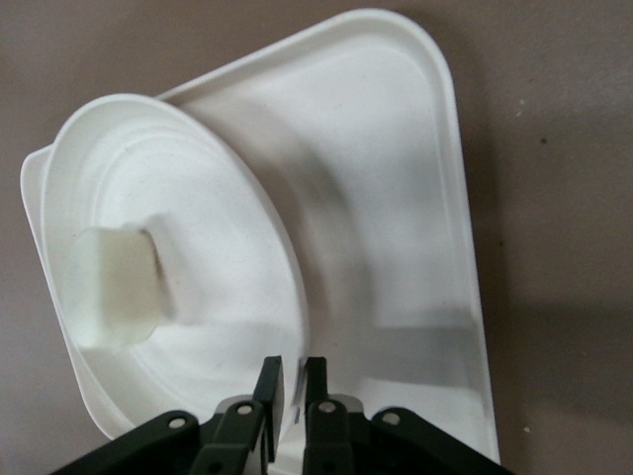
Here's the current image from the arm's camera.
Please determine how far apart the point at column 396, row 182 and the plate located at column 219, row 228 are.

8.5 centimeters

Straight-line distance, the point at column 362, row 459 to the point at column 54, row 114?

28.6 centimeters

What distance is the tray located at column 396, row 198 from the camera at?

14.7 centimeters

